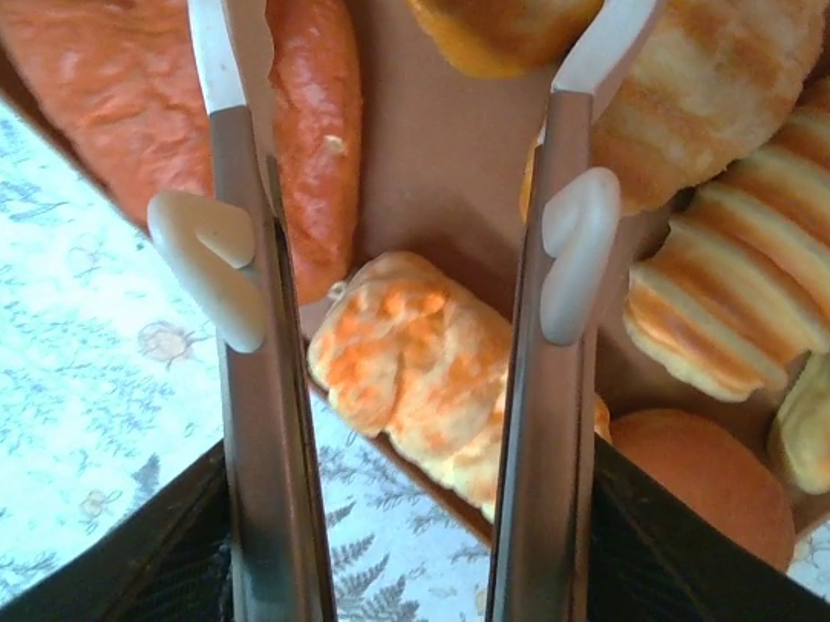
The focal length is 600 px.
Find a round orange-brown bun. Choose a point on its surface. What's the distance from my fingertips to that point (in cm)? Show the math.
Where the fingertips would meet: at (406, 459), depth ≈ 9.6 cm
Round orange-brown bun: at (679, 446), depth ≈ 21.3 cm
Forward = object depth - fingertip depth = 21.3 - 9.6 = 11.7 cm
Right of the fingertips ≈ 10.1 cm
Down from the fingertips ≈ 3.5 cm
Total distance = √(forward² + right² + down²) = √(11.7² + 10.1² + 3.5²) = 15.8 cm
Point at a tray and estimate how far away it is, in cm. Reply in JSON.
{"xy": [447, 209], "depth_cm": 22.1}
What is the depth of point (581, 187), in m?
0.08
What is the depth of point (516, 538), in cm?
7.2
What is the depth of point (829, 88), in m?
0.19
